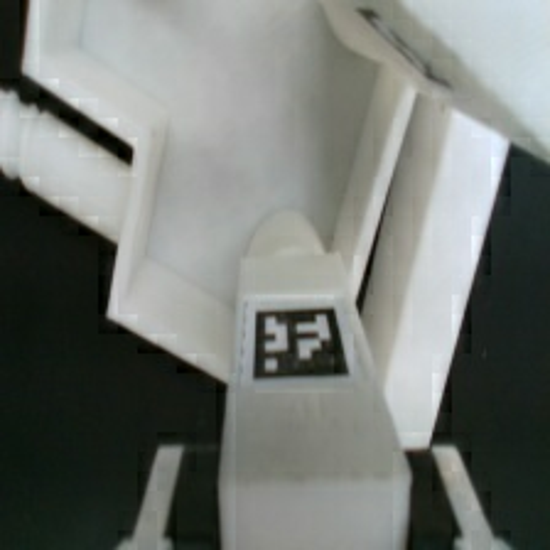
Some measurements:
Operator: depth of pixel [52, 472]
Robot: Close to 15.6cm.
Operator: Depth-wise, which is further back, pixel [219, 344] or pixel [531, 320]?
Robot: Farther: pixel [531, 320]
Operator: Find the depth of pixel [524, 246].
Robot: Approximately 16.0cm.
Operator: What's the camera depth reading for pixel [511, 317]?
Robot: The depth is 16.5cm.
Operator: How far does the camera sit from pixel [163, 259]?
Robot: The depth is 14.4cm.
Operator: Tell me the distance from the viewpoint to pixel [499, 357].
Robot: Its depth is about 16.7cm.
